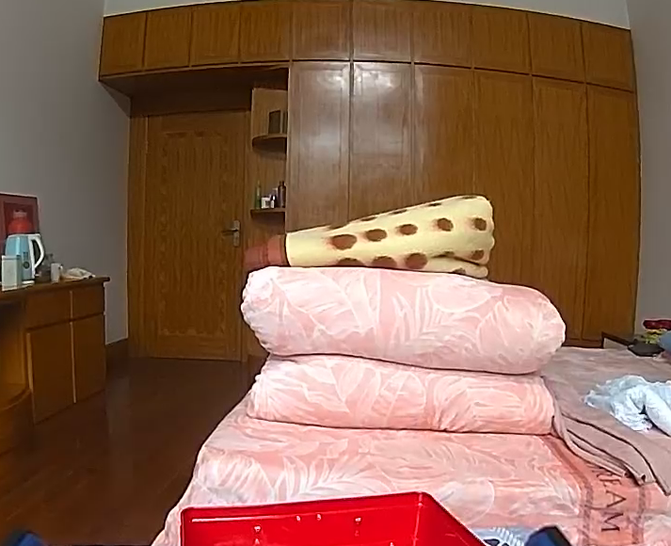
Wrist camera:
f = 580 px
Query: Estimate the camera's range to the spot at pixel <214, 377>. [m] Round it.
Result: 3.53
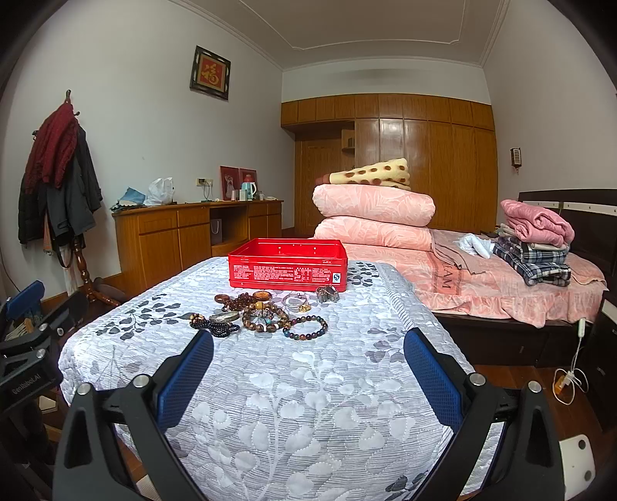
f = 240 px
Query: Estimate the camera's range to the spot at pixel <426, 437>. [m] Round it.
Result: 0.14
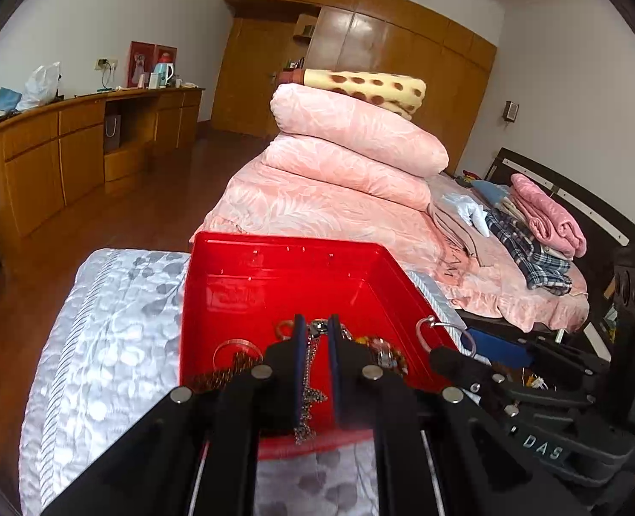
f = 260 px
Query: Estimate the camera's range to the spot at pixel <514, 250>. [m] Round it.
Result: 0.91
